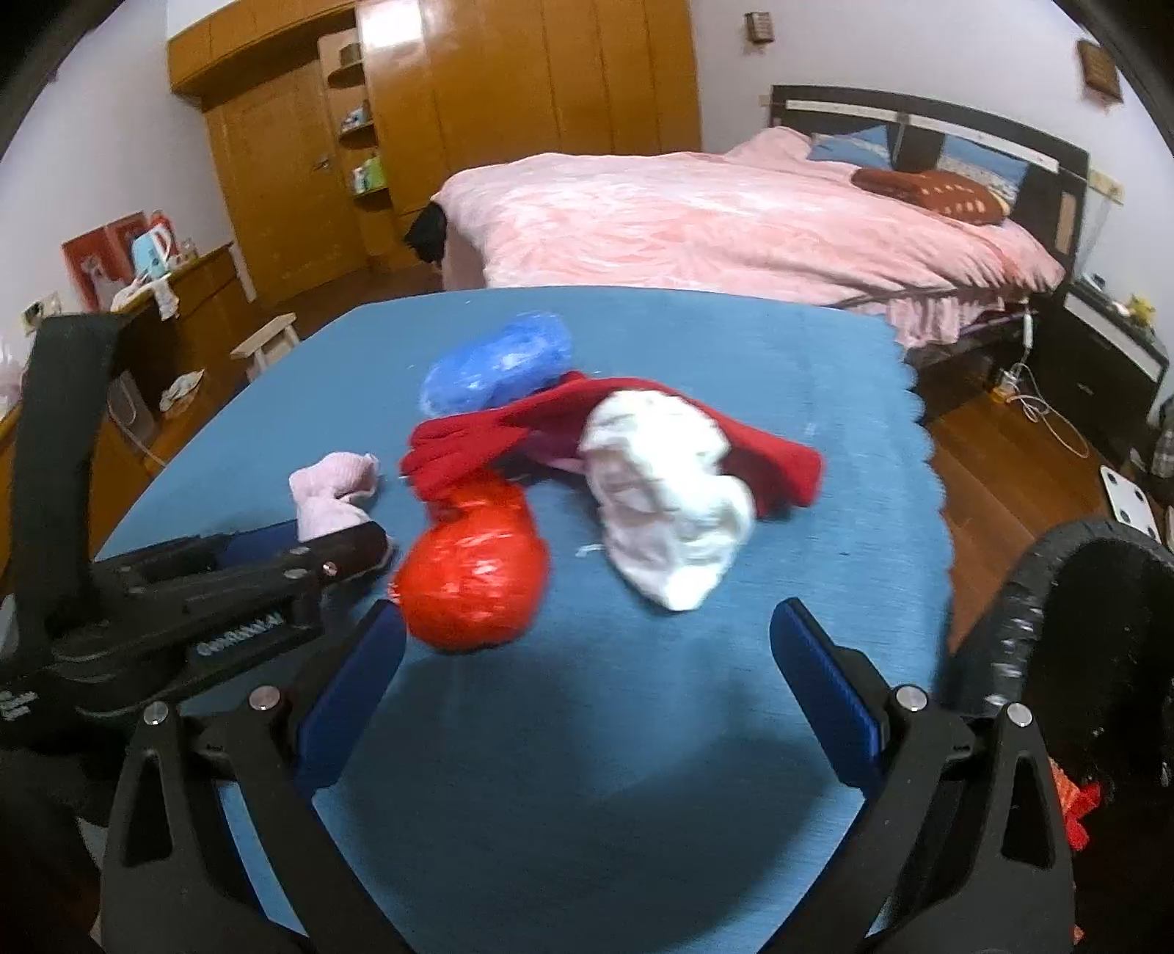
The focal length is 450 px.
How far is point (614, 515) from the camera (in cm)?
16.1
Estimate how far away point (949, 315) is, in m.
0.717
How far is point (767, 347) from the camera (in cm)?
28.9
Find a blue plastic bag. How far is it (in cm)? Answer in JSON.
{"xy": [519, 359], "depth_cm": 23.1}
